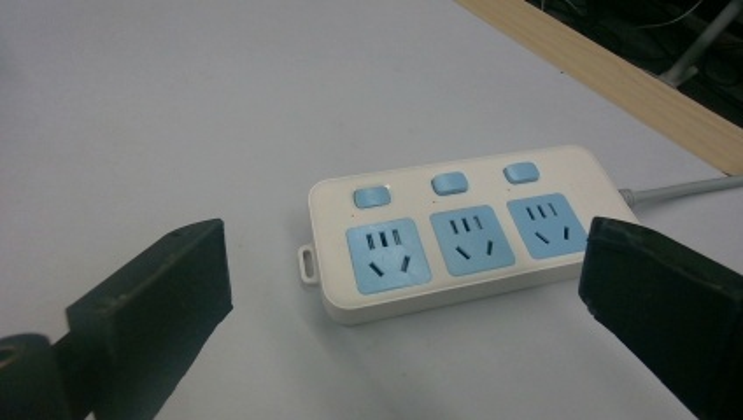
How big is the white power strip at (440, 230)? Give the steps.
Real size ~ 17.3 cm
Endpoints: (300, 260), (619, 194)
Apparent size = sqrt((619 - 300)**2 + (260 - 194)**2) = 326 px
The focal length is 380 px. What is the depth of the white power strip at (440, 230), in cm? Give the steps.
Distance = focal length * real size / apparent size = 380 * 17.3 / 326 = 20.2 cm
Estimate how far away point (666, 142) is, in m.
0.268
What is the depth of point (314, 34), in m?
0.311
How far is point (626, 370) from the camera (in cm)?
18.3
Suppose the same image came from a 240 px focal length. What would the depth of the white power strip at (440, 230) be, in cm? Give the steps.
Distance = focal length * real size / apparent size = 240 * 17.3 / 326 = 12.7 cm
